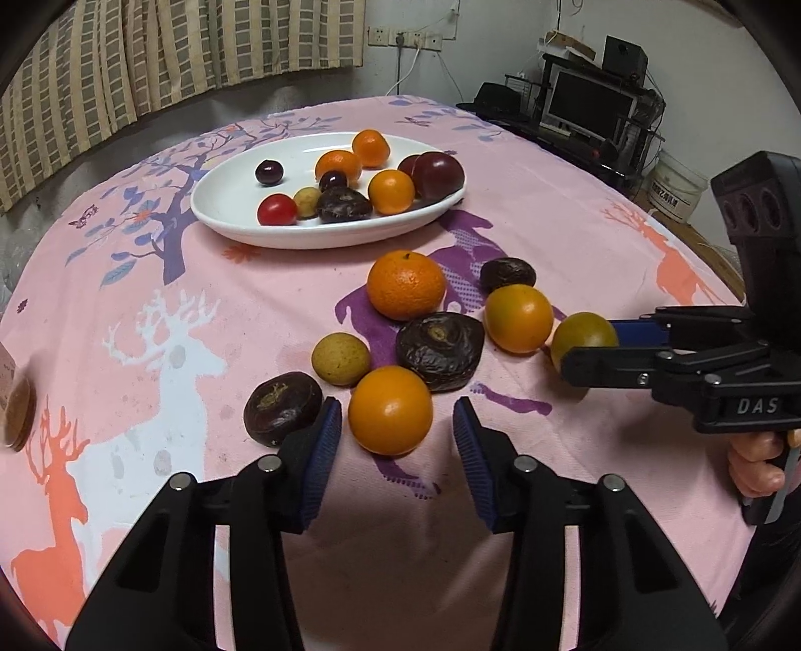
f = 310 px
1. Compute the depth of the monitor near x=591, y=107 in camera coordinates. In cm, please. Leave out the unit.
91.2
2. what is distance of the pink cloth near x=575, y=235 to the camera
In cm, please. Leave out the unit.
25.6
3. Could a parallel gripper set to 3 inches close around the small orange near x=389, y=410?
yep
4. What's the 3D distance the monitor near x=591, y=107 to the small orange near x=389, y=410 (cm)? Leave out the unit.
158.7
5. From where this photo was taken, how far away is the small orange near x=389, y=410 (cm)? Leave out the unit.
11.4
